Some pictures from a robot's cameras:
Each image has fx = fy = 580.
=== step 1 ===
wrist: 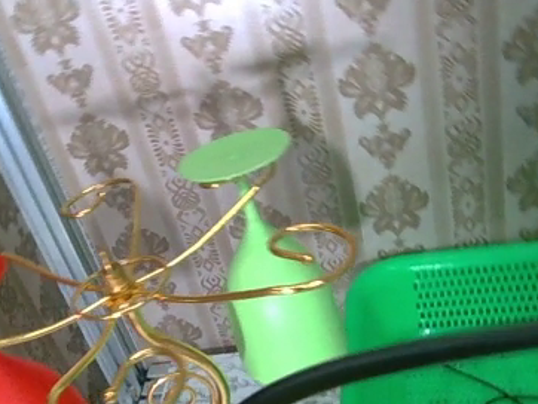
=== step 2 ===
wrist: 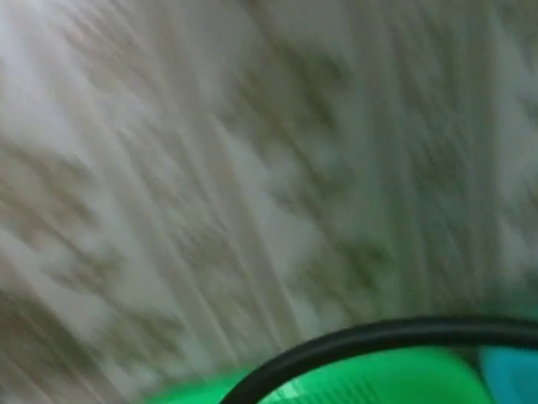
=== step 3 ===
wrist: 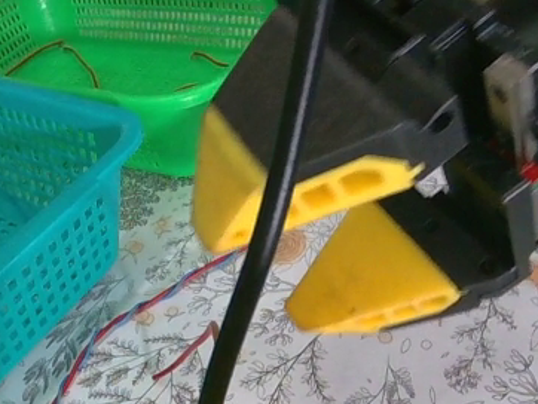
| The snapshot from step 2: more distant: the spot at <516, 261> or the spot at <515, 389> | The spot at <516, 261>. |
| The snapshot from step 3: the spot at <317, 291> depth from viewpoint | 237mm. |
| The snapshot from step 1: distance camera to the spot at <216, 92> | 563mm. |
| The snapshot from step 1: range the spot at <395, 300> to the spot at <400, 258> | 45mm. |
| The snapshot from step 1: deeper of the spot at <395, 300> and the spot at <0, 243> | The spot at <395, 300>. |
